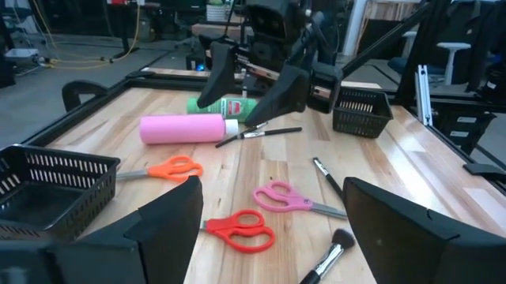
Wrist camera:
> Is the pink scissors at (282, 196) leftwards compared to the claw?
no
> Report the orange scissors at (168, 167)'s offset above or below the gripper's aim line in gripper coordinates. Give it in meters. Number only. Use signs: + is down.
0.11
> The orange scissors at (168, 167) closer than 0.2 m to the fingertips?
no
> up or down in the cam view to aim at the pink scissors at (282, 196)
down
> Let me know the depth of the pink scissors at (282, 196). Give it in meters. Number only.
0.34
